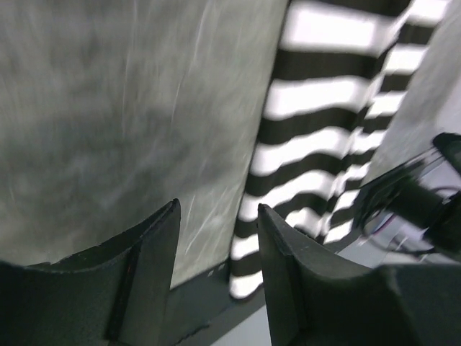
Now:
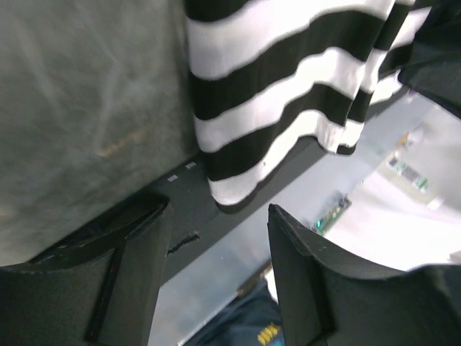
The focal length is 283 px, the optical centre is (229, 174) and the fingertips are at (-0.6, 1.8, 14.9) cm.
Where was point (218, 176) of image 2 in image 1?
[238, 273]
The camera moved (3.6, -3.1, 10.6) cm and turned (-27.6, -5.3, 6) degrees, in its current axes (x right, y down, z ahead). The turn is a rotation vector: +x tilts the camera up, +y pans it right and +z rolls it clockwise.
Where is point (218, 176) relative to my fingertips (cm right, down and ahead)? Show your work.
Match in image 1: (238, 273)
Lens distortion: small
With the camera's turn undone = (238, 273) rotated by (27.6, 5.3, -6) degrees = (267, 130)
Shift in x = 267 − 218 = 49 px
Pixels from centre = 267 − 229 = 38 px
Depth = (focal length × move right − pixels from centre × move ahead) ÷ shift = (283 × 3.6 − 38 × 10.6) ÷ 49 = (1018.8 − 402.8) ÷ 49 = 616 ÷ 49 = 12.6 cm
Right of the camera = (x − centre x) × depth ÷ focal length = (218 − 229) × 12.6 ÷ 283 = -0.5 cm
Down from the camera = (y − centre y) × depth ÷ focal length = (176 − 174) × 12.6 ÷ 283 = 0.1 cm
Offset = (right, down, depth) − fingertips = (-0.5, 0.1, 12.6) − (-0.6, 1.8, 14.9) = (0.1, -1.7, -2.3) cm
Between the fingers? no
